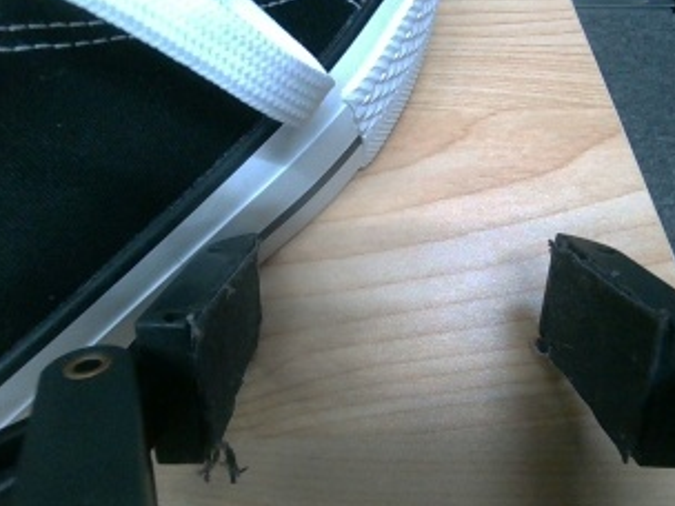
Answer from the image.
Measured in 3D, the distance from point (589, 96) to point (507, 436) is 4 inches.
The direct distance between point (56, 112) and point (387, 391) works out to 3 inches.
The distance between the lens and point (589, 96) is 5 inches.
The camera's distance to point (529, 480) comes out to 4 inches.
The z-distance from the camera to point (591, 149) is 5 inches.
